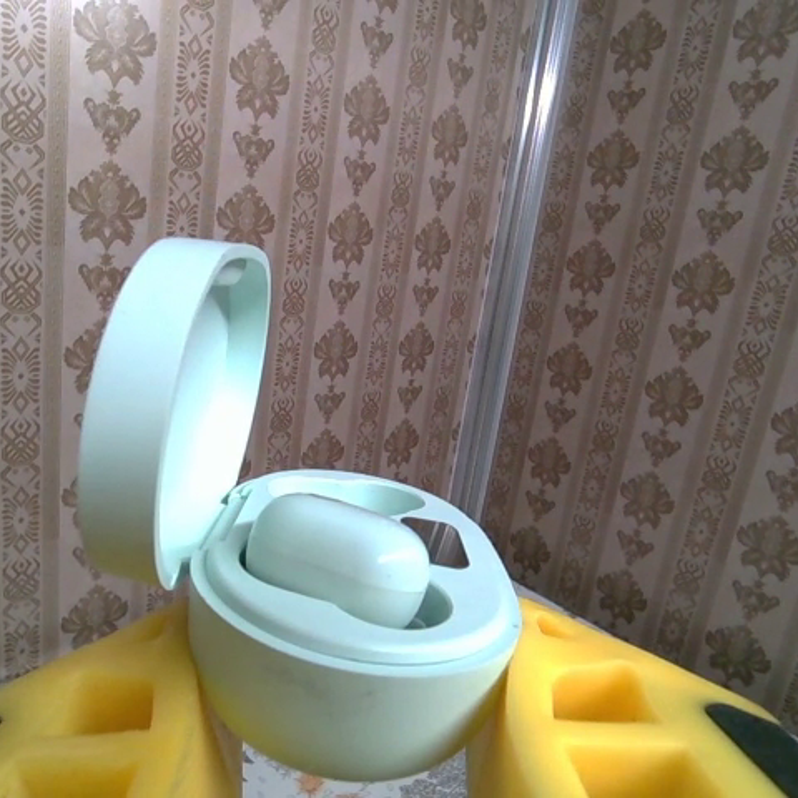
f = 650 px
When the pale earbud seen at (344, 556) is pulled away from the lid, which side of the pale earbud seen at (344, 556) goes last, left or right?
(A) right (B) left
(B)
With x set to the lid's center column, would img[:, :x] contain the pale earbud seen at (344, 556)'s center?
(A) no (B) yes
(A)
